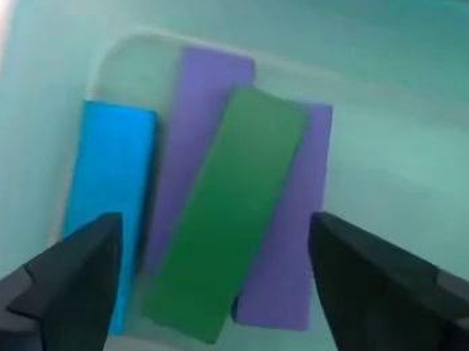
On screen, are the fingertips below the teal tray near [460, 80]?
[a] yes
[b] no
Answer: [a]
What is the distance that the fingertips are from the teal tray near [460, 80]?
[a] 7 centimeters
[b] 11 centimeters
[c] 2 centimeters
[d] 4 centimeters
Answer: [b]
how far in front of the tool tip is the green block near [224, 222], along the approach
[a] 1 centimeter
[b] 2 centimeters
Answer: [b]
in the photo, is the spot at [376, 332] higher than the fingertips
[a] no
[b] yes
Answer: [a]
